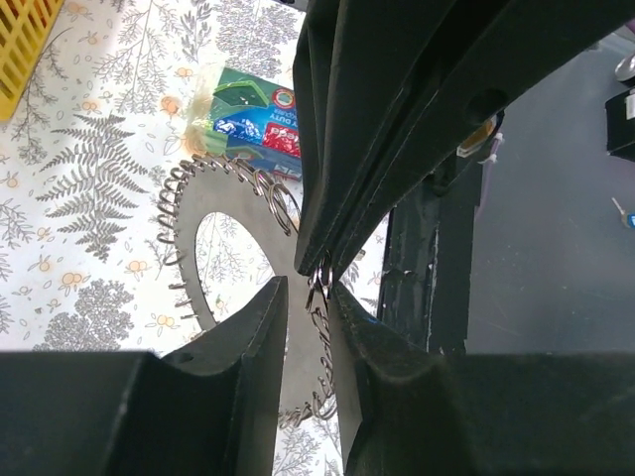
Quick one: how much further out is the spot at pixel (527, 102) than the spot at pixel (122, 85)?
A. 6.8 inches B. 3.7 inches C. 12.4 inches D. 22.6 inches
A
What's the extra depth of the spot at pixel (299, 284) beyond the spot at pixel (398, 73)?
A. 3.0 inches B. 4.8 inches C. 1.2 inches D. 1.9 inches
A
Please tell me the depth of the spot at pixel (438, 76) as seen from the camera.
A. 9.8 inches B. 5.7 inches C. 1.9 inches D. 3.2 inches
D
